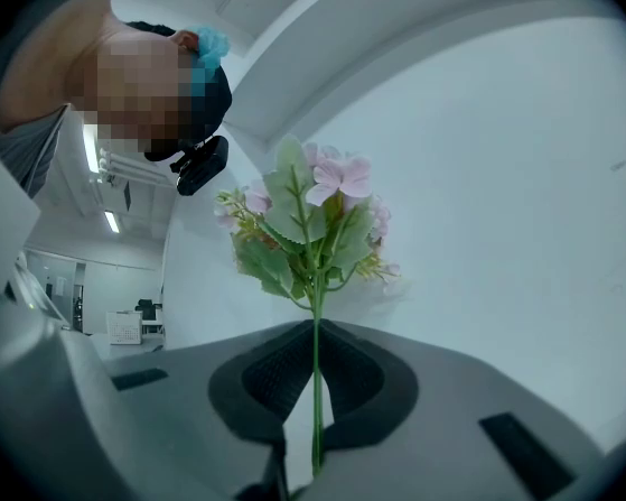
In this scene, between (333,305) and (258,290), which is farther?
(258,290)

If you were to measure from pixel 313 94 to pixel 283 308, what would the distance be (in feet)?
1.537

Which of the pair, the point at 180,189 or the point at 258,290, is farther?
the point at 258,290

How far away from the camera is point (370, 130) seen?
20.7 centimetres

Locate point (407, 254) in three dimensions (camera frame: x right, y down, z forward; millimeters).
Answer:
(103, 6, 170)

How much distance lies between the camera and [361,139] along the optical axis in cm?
21.7

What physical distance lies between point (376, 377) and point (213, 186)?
38.3 cm

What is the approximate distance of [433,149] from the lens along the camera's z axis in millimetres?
149

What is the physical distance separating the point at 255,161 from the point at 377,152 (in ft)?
1.061

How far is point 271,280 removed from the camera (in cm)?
11.9

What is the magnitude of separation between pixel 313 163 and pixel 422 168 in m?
0.146

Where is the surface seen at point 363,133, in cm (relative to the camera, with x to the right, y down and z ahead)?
(7.5, -17.5, 21.5)

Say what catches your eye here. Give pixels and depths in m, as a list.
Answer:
- flowers (307, 225): 0.102 m

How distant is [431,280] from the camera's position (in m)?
0.149

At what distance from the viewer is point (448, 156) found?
5.45 inches

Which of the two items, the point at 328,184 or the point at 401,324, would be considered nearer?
the point at 328,184

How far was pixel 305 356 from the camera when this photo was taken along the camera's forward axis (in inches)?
3.58

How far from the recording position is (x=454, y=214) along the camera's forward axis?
13.7cm
